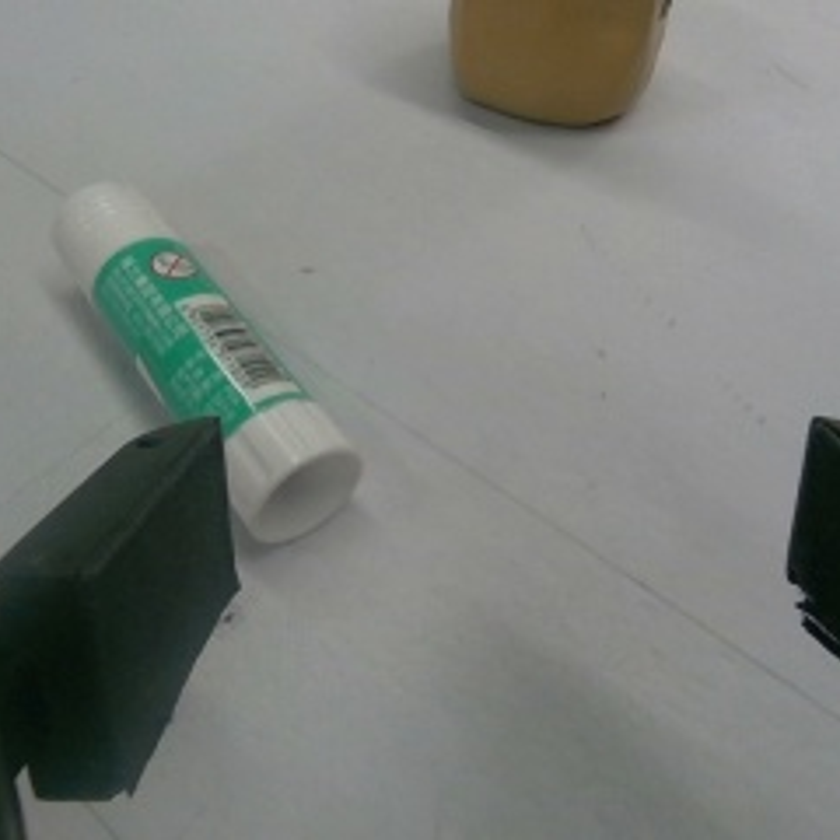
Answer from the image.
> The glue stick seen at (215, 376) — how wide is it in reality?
0.9 inches.
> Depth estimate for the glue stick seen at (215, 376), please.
5.7 inches.
